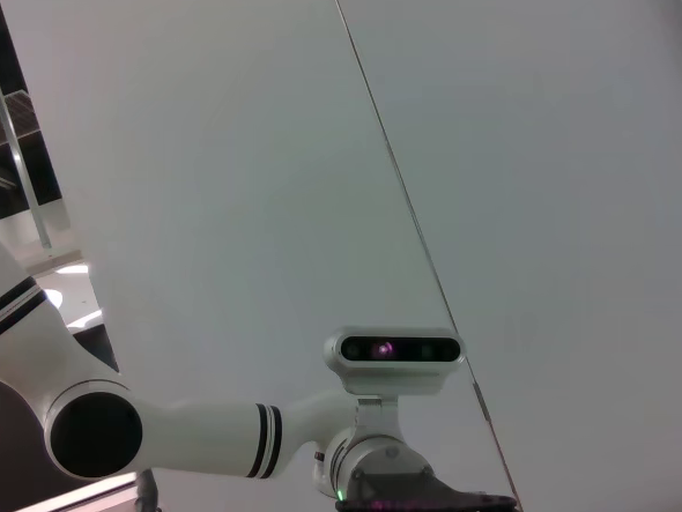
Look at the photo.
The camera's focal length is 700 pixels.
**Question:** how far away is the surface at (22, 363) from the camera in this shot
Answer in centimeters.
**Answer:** 49.4

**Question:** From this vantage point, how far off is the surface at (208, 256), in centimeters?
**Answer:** 83.9

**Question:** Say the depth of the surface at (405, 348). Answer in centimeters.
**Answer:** 48.7

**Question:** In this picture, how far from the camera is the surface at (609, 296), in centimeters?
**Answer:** 80.8

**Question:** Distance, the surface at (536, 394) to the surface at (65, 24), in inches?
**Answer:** 28.3

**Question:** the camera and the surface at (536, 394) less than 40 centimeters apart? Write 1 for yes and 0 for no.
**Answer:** 0

